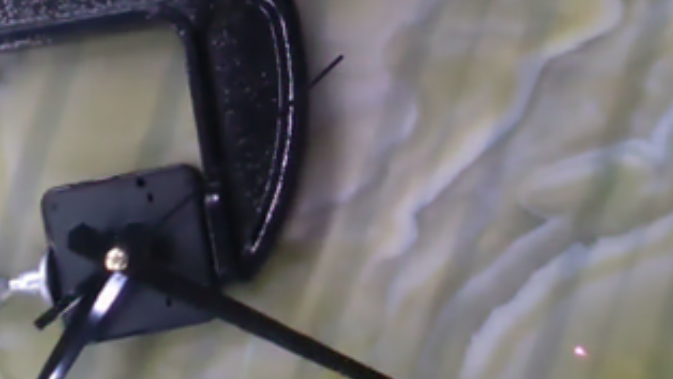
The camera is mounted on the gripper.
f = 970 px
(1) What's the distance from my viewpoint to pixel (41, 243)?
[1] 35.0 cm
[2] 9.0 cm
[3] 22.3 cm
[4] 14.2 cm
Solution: 1
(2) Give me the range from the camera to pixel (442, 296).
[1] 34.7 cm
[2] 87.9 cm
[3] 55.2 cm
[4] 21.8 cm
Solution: 1
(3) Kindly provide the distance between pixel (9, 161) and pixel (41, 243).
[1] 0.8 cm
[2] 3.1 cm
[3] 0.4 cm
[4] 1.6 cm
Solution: 2
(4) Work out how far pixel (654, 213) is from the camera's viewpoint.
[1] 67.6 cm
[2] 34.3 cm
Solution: 2
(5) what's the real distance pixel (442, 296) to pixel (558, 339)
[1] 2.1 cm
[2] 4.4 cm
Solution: 2
